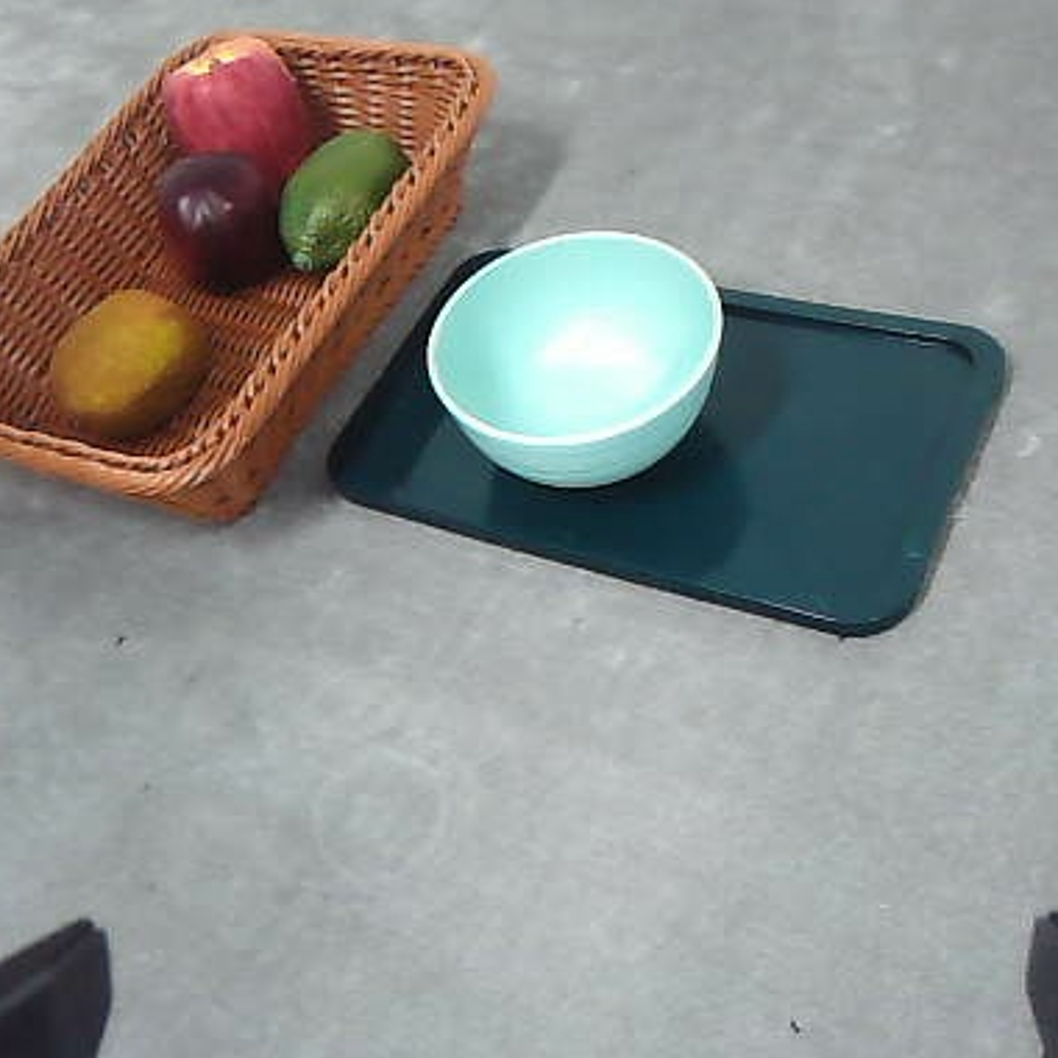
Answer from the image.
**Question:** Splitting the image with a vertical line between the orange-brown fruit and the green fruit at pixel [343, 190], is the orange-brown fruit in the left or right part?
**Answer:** left

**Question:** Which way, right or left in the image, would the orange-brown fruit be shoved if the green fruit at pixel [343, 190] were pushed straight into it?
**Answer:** left

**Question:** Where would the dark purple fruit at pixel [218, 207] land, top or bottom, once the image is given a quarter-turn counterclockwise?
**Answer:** bottom

